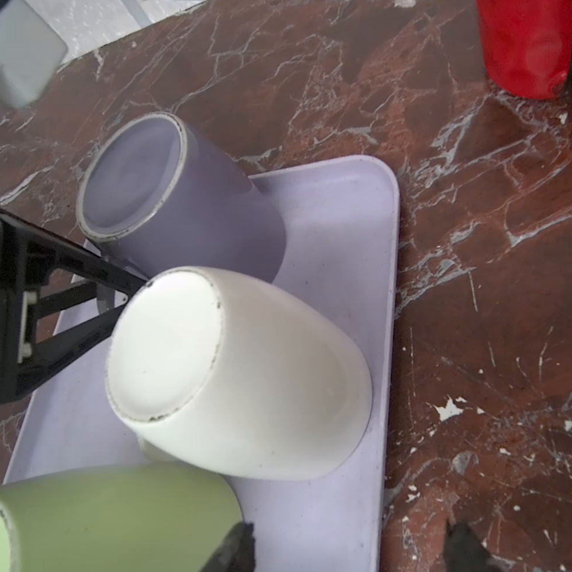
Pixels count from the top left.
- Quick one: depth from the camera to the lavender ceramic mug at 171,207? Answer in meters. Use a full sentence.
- The lavender ceramic mug at 171,207 has a depth from the camera of 0.184 metres.
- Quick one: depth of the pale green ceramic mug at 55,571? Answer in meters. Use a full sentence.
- The pale green ceramic mug at 55,571 has a depth from the camera of 0.130 metres.
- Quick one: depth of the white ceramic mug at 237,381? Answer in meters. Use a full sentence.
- The white ceramic mug at 237,381 has a depth from the camera of 0.125 metres.
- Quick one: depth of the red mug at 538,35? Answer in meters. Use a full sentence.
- The red mug at 538,35 has a depth from the camera of 0.191 metres.
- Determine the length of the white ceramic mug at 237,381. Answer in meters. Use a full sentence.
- Physically, the white ceramic mug at 237,381 is about 0.117 metres in length.
